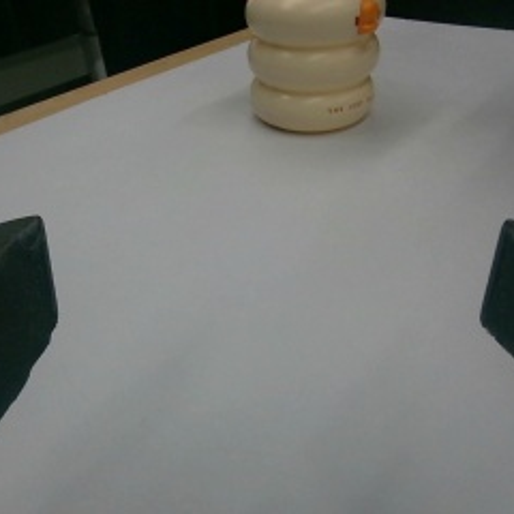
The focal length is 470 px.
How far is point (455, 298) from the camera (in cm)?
22.4
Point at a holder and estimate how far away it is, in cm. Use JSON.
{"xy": [313, 67], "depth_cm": 34.1}
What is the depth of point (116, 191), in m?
0.32
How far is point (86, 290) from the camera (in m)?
0.24
